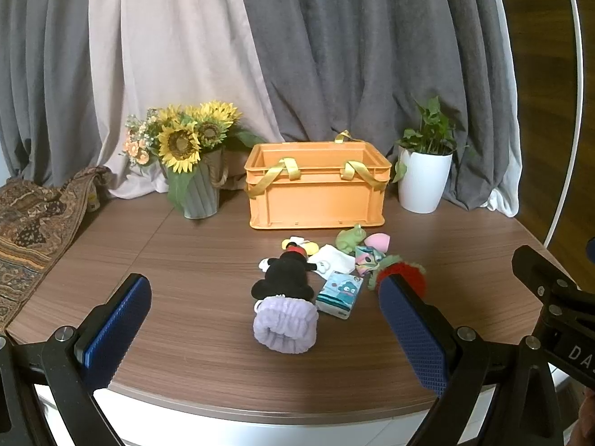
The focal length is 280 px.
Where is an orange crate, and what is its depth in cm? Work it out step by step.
Location: (316, 183)
Endpoints: (246, 187), (387, 183)
Apparent size = √((387 - 246)² + (187 - 183)²) = 141 px
Physical size ≈ 28.3 cm
Depth = focal length × physical size / apparent size = 280 × 28.3 / 141 = 56.2 cm
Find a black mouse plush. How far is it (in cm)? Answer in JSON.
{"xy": [284, 276], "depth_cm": 40.4}
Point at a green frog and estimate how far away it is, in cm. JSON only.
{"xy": [348, 237], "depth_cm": 49.9}
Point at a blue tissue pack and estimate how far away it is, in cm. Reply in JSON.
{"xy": [336, 294], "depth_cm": 37.5}
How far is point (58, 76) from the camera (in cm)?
61.2
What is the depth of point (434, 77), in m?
0.546
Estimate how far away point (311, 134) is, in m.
0.712
